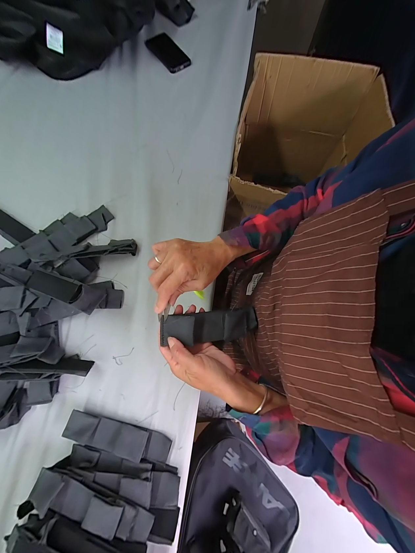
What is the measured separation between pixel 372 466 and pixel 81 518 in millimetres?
433

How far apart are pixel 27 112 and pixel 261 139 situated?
79.3 centimetres

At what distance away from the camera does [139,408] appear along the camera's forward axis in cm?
38.8

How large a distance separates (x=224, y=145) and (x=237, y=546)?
1.368m

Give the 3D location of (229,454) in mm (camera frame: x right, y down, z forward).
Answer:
(75, 605, 664)

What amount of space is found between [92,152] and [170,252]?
1.531ft

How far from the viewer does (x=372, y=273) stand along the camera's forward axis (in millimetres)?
169

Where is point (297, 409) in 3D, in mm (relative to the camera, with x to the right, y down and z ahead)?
(99, 148, 217)

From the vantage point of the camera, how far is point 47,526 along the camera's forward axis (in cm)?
29.3

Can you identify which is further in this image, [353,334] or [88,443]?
[88,443]

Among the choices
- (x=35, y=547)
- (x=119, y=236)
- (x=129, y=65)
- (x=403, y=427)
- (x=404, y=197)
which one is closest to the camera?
(x=403, y=427)

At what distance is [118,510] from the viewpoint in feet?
1.000

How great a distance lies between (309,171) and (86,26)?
0.957 metres

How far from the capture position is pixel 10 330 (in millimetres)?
405

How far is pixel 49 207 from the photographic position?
0.498 meters

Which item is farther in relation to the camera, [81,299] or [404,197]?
[81,299]

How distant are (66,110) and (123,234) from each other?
44.0 centimetres

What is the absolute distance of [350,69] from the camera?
651mm

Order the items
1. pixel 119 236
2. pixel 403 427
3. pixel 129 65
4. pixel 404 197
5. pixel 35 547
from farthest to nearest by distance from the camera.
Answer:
1. pixel 129 65
2. pixel 119 236
3. pixel 35 547
4. pixel 404 197
5. pixel 403 427

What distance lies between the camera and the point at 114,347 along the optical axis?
418mm

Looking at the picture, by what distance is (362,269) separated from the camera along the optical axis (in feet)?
0.576

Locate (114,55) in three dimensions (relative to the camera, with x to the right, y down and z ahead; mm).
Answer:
(-288, -684, 606)

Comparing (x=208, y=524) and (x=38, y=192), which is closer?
(x=38, y=192)
